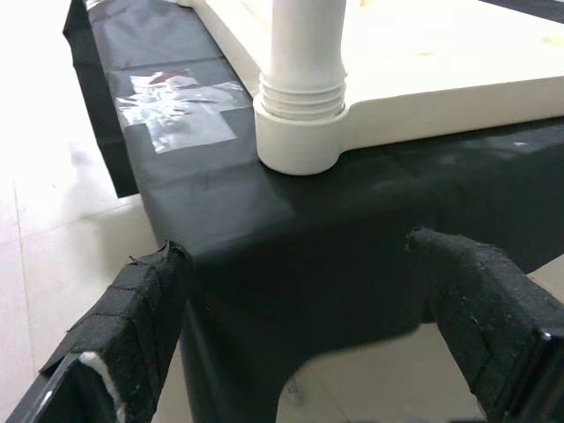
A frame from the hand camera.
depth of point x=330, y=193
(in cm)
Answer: About 20.7 cm from the camera.
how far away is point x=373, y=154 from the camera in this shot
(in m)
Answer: The depth is 0.241 m.
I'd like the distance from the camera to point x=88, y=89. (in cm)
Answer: Close to 80.1 cm.
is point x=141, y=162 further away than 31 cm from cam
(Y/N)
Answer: N
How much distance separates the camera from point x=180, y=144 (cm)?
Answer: Around 24.7 cm.
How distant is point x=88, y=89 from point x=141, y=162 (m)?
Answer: Approximately 0.716 m.
